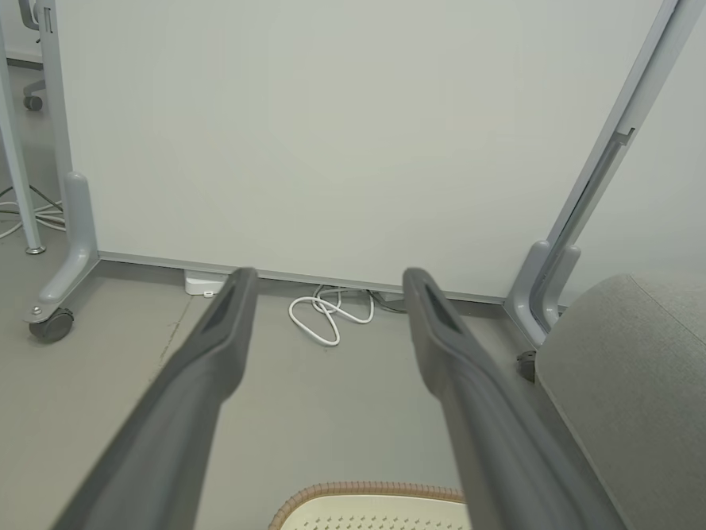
please estimate depth for the point at (x=488, y=183)
0.758 metres from the camera.
Judge whether the point at (x=462, y=110) lies more than 0.29 metres away from the camera.
Yep.
How far away does the point at (x=488, y=234) sit from the point where this was shot?
0.823 metres.
